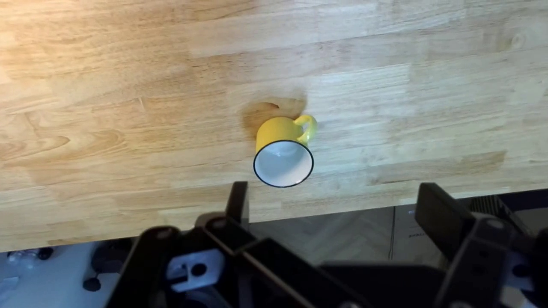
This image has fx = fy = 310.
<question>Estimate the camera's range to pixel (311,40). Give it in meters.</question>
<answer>0.471 meters.</answer>
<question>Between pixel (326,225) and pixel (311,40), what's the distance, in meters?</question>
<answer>1.591 meters.</answer>
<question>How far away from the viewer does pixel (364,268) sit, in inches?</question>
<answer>3.7 inches.</answer>
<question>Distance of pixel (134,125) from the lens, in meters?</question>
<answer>0.541 meters.</answer>
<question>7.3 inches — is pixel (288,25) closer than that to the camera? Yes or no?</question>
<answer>No.</answer>
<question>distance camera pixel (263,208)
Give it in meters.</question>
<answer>0.675 meters.</answer>
